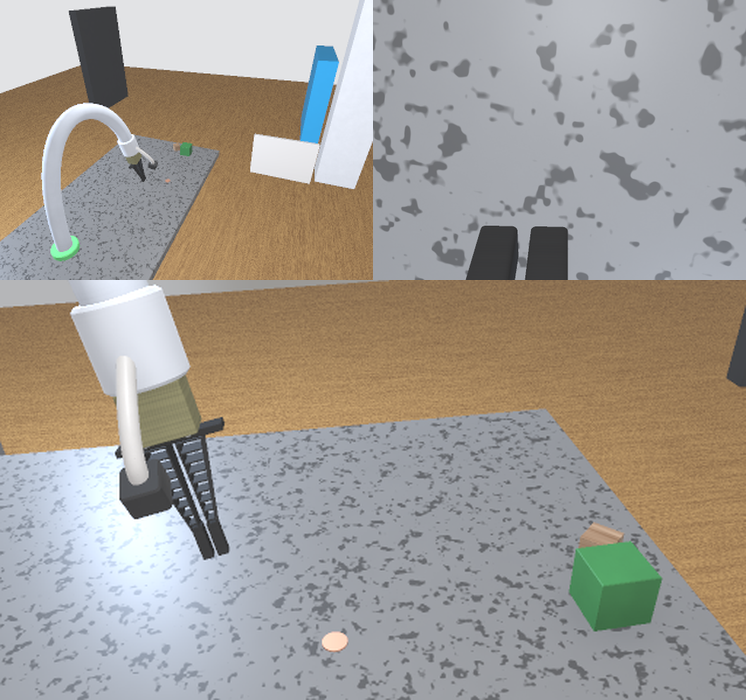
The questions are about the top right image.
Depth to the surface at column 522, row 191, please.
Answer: 180 millimetres.
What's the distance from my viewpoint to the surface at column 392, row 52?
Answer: 172 millimetres.
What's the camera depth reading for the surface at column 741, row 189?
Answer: 163 millimetres.
